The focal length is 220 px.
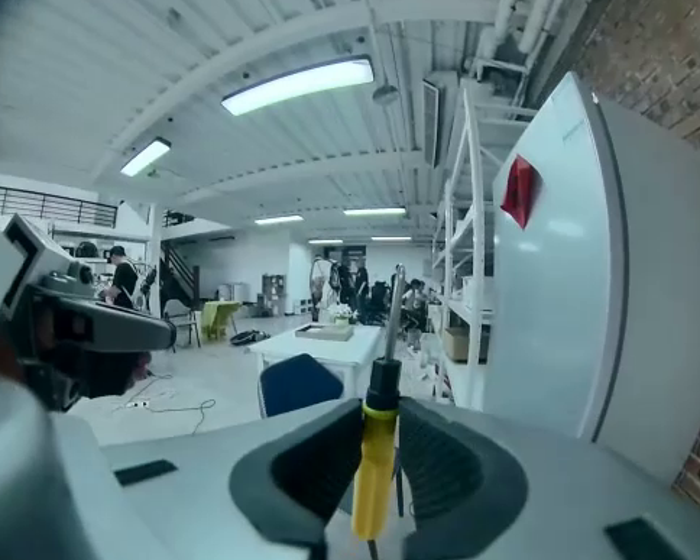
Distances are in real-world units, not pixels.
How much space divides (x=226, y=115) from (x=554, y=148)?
9.424 ft

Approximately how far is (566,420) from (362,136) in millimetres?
2998

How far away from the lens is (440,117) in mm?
1611

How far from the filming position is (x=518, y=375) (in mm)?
411

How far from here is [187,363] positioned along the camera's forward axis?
102.64 inches

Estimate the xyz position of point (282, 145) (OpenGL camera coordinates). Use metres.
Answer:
(-0.914, 1.772, -2.655)

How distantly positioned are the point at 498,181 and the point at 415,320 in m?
3.96

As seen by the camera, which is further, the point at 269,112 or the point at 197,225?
the point at 197,225

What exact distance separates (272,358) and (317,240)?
3834mm

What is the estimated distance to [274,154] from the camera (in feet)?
9.36

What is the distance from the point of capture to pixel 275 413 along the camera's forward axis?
67.9cm

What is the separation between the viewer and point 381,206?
4.44 metres

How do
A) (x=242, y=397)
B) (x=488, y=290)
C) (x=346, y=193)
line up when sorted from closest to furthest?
(x=488, y=290) → (x=242, y=397) → (x=346, y=193)

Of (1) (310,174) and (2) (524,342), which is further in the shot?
(1) (310,174)

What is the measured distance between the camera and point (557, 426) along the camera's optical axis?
228mm

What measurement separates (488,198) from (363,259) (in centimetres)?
329.2

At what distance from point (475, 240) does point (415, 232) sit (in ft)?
12.51

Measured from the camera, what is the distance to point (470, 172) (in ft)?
3.86

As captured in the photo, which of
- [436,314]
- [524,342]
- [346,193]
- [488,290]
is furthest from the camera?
[346,193]

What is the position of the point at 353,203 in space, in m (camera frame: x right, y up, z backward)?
(0.055, 1.582, -4.416)

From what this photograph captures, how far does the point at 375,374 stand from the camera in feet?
0.34

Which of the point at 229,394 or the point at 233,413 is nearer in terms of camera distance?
the point at 233,413

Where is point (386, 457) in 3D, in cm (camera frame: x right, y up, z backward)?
(1.7, -9.4, -9.4)
